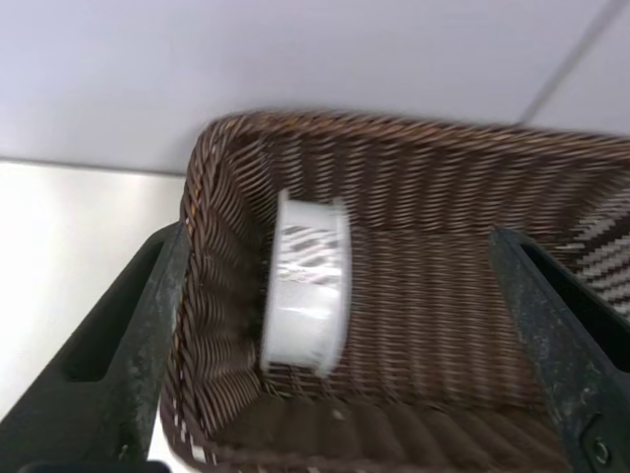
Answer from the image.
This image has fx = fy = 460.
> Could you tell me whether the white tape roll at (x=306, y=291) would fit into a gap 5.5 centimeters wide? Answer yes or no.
yes
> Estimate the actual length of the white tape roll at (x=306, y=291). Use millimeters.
Roughly 93 millimeters.
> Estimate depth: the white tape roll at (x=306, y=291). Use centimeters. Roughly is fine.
The camera is 24 centimeters from the white tape roll at (x=306, y=291).
